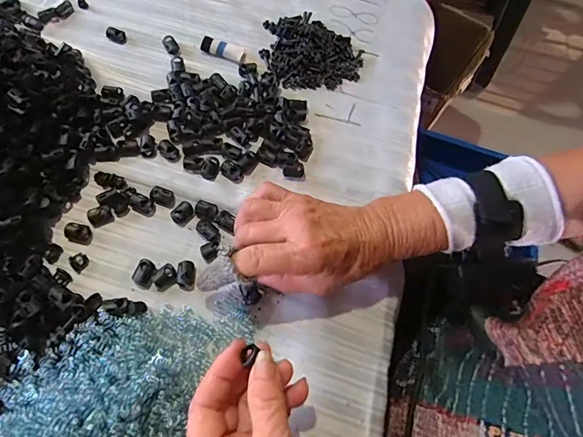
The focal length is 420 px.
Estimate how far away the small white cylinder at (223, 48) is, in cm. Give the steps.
Endpoints: (200, 43), (246, 58)
True span ≈ 5.3 cm
Span in pixels = √((246 - 200)² + (58 - 43)²) = 48 px
Distance = focal length · true span / span in pixels = 420 · 5.3 / 48 = 46.4 cm
